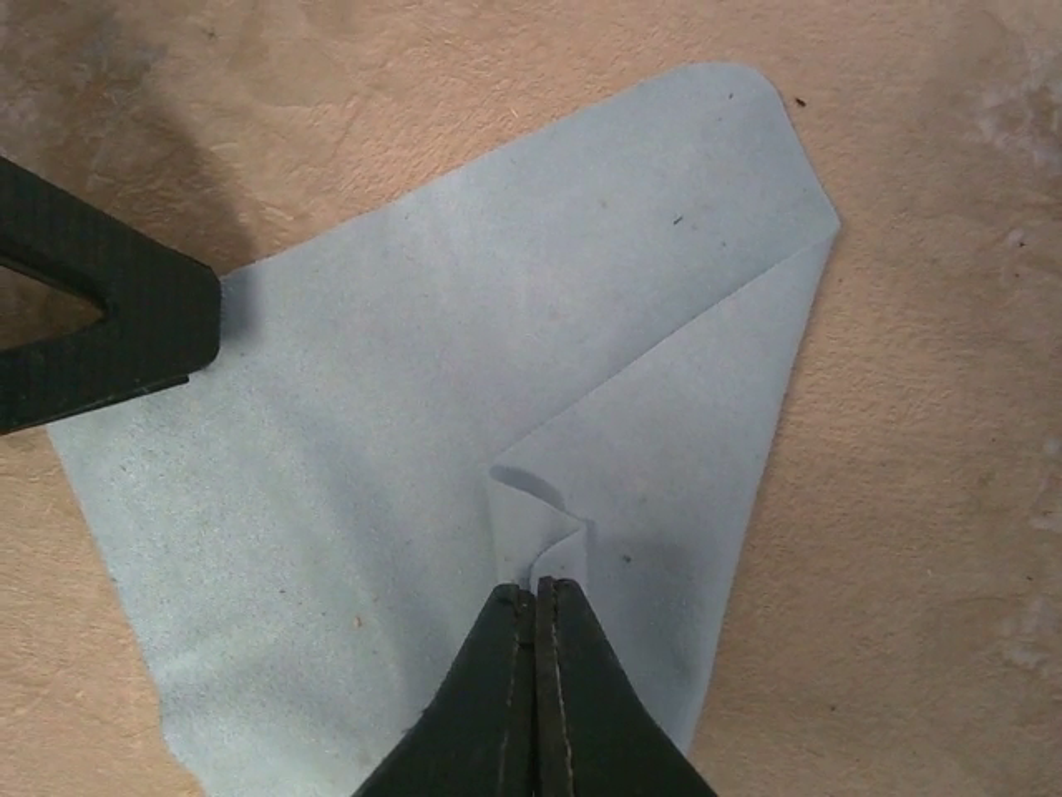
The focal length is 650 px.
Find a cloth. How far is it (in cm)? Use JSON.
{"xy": [518, 374], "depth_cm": 10.6}
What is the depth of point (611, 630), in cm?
10.3
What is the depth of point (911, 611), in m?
0.102
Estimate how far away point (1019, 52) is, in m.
0.103
